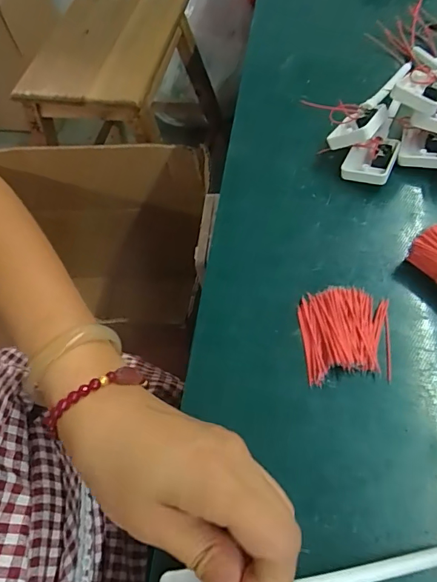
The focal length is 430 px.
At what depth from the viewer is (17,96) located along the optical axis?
2.736ft

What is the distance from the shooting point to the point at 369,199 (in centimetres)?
34.9

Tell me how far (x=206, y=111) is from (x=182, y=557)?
1079 mm

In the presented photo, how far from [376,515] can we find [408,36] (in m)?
0.44

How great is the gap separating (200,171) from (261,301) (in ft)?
1.66

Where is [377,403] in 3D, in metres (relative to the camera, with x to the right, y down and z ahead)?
(0.101, 0.071, 0.276)

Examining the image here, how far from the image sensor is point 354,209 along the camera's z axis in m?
0.35

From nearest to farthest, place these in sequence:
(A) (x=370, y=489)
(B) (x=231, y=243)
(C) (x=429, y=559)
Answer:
(C) (x=429, y=559) < (A) (x=370, y=489) < (B) (x=231, y=243)

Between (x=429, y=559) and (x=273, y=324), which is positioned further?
(x=273, y=324)

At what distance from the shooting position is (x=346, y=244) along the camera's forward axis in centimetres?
33.3

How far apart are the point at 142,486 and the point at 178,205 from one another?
2.355 feet

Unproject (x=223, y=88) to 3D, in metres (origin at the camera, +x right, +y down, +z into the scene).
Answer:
(0.016, -0.571, 1.207)

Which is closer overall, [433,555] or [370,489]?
[433,555]

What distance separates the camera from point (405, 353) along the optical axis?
0.29 metres

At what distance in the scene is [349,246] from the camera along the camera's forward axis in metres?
0.33

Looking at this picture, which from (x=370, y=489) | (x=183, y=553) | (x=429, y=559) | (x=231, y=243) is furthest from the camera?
(x=231, y=243)

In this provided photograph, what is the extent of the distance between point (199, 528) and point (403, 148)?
320mm

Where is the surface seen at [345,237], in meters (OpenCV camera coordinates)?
(0.099, -0.042, 0.336)

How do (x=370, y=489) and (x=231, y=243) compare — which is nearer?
(x=370, y=489)

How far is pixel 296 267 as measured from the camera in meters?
0.33

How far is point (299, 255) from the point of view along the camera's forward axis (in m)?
0.33

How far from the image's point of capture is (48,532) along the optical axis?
28.6cm
